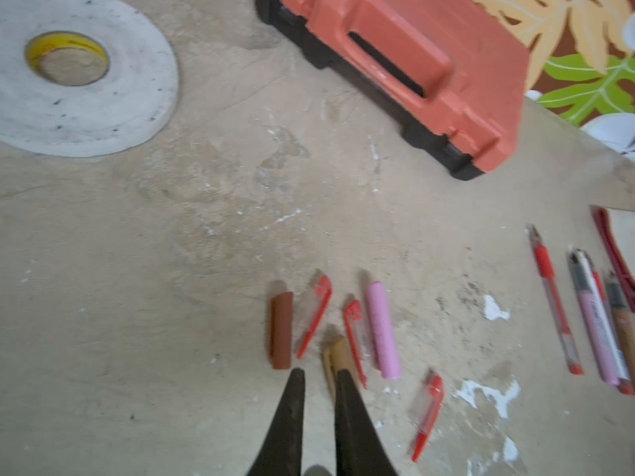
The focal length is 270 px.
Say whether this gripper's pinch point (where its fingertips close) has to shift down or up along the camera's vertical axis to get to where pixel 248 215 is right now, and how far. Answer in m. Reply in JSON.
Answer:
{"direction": "up", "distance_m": 0.065}

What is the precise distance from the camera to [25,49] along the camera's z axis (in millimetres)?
161

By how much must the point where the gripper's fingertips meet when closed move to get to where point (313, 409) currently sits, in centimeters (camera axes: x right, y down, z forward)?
(-0.2, 4.6, 6.7)

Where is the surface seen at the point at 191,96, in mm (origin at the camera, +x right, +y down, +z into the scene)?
(-95, -100, 200)

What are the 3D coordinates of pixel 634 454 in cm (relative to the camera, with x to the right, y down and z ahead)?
(28.6, 18.3, 24.1)

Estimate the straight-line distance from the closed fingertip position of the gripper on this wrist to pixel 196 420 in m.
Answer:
0.088

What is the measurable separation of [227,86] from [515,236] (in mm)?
309

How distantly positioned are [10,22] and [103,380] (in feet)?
0.677

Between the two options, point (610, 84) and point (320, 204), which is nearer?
point (320, 204)

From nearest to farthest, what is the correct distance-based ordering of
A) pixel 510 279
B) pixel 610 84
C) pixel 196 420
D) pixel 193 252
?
1. pixel 196 420
2. pixel 193 252
3. pixel 510 279
4. pixel 610 84

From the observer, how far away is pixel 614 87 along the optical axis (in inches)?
15.72

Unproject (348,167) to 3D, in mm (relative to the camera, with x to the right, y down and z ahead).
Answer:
(27, -57, 230)

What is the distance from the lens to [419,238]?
0.765 ft

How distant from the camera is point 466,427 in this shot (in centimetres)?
19.3

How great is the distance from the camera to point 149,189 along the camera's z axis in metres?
0.169

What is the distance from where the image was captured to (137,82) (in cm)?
17.8

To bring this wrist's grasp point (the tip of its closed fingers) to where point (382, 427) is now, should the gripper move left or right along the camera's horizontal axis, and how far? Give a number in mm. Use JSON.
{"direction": "right", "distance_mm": 42}

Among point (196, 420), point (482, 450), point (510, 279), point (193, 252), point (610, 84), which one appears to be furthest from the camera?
point (610, 84)

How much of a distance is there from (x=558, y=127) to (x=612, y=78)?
97 millimetres

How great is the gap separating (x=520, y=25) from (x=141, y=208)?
49.8 cm

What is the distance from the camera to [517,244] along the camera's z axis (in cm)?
27.6

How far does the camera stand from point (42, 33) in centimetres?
16.6

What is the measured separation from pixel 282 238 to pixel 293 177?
0.162ft

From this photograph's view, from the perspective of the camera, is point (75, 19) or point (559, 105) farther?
point (559, 105)

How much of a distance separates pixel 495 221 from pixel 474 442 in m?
0.189

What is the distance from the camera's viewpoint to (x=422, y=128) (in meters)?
0.241

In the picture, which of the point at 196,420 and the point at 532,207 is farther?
the point at 532,207
